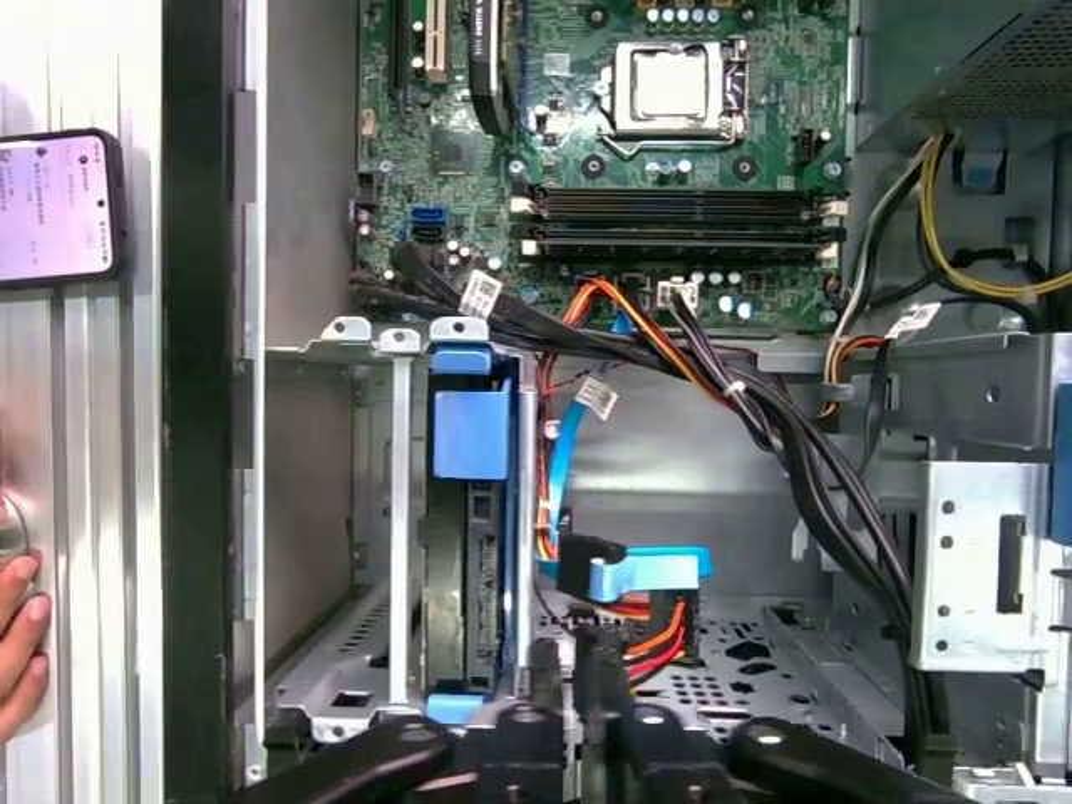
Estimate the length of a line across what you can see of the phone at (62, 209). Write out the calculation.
Physical span ≈ 7.9 cm
Endpoints: (62, 131), (62, 282)
Span in the image = 282 - 131 = 151 px
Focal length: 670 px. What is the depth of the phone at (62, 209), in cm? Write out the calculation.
Distance from the camera = focal length × physical span / span in the image = 670 × 7.9 / 151 = 35.1 cm
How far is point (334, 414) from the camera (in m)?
0.325
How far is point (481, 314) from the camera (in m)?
0.272
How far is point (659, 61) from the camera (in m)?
0.326
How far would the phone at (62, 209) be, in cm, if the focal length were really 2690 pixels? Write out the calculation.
Distance from the camera = focal length × physical span / span in the image = 2690 × 7.9 / 151 = 140.7 cm
